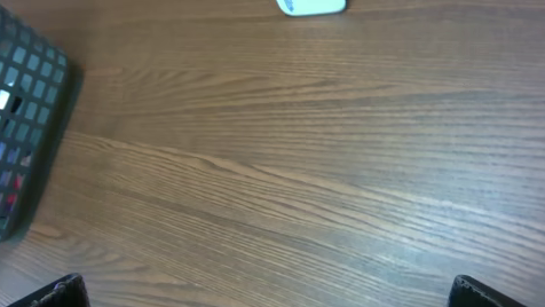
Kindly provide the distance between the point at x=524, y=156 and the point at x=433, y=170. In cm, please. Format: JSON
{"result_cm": 8.1}
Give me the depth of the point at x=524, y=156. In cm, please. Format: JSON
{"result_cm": 35.3}
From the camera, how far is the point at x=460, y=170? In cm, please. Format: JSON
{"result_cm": 37.2}
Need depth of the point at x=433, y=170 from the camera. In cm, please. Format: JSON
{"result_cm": 38.3}
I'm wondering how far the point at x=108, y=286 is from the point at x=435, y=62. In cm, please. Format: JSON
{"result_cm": 51.1}
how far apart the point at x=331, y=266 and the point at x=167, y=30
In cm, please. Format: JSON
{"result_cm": 44.7}
